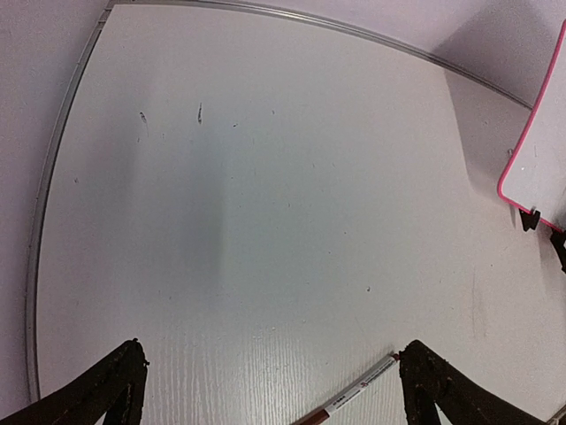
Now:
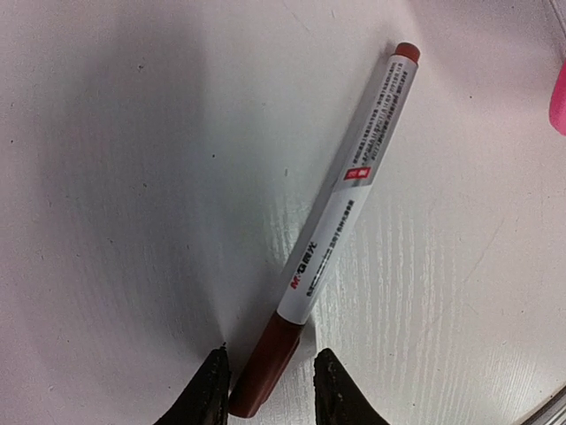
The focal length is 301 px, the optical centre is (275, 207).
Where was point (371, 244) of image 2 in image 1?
[380, 410]
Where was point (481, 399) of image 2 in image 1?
out of view
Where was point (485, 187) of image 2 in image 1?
hidden
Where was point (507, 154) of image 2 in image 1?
hidden
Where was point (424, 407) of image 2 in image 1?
out of view
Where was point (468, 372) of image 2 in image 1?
out of view
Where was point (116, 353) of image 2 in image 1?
out of view
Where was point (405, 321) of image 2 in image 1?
out of view
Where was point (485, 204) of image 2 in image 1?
hidden
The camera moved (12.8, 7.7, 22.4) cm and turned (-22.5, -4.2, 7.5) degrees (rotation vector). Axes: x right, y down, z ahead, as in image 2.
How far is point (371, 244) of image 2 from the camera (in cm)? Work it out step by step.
Same point in image 1: (380, 410)
Lens distortion: too large to triangulate
Estimated depth ≈ 10.1 cm
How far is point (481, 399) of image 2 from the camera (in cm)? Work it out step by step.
Same point in image 1: out of view, so can't triangulate
Estimated depth ≈ 12.6 cm
